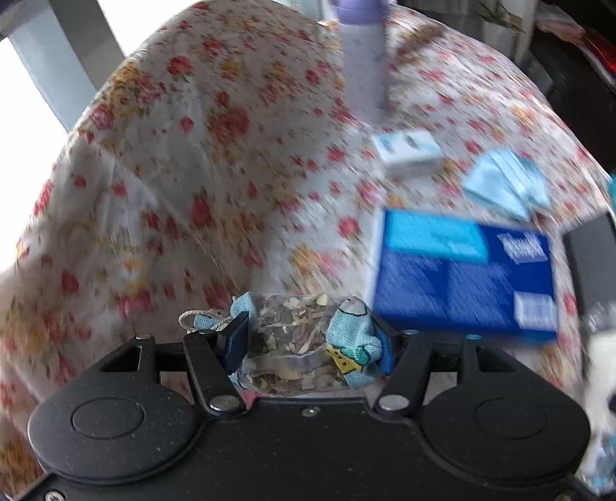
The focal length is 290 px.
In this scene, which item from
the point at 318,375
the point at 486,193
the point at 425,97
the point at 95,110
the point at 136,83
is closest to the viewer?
the point at 318,375

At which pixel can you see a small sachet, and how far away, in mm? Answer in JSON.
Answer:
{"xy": [293, 331], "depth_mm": 112}

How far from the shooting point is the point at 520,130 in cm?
31.2

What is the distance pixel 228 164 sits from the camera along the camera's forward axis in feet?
0.786

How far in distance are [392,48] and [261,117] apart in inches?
12.53

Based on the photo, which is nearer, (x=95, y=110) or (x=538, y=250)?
(x=95, y=110)

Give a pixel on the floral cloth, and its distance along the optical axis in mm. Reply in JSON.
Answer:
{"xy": [173, 192], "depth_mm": 187}

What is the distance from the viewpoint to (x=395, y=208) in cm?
28.1

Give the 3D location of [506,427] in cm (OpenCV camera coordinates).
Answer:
(4.2, 3.8, 4.2)

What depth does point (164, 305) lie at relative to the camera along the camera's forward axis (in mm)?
177

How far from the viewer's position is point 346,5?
0.220 meters

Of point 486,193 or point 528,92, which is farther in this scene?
point 528,92

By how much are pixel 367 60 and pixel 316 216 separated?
19.4 centimetres

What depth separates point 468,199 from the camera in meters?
0.271

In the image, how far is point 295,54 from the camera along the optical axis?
318 mm

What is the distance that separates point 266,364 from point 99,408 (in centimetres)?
6.9

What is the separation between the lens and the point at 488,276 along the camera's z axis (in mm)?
172

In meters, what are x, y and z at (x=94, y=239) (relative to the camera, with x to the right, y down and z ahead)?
(-0.136, -0.007, 0.144)

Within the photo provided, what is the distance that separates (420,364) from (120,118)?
0.740ft
